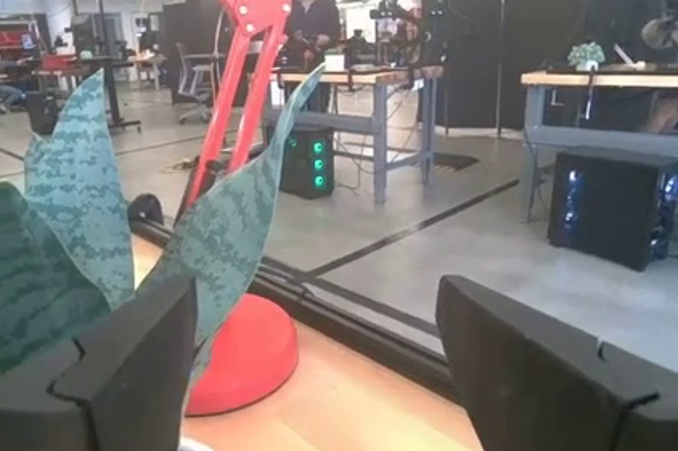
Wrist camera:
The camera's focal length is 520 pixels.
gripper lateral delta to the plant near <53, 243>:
Left by 72mm
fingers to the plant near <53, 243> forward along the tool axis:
37mm
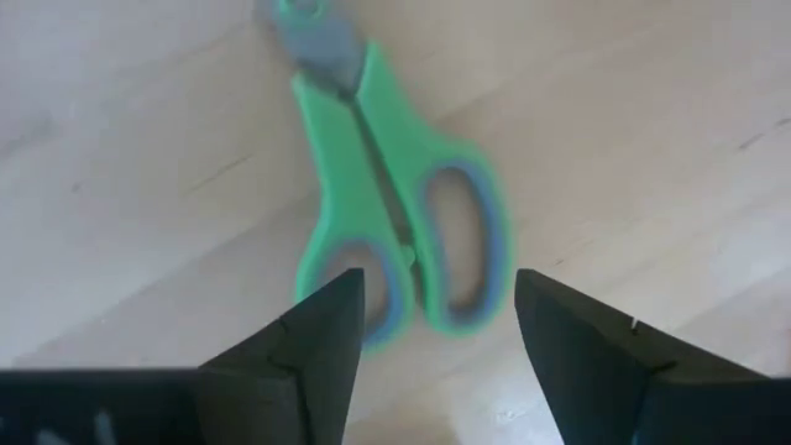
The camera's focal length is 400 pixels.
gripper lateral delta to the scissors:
Left by 22mm
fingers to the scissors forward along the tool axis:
13mm
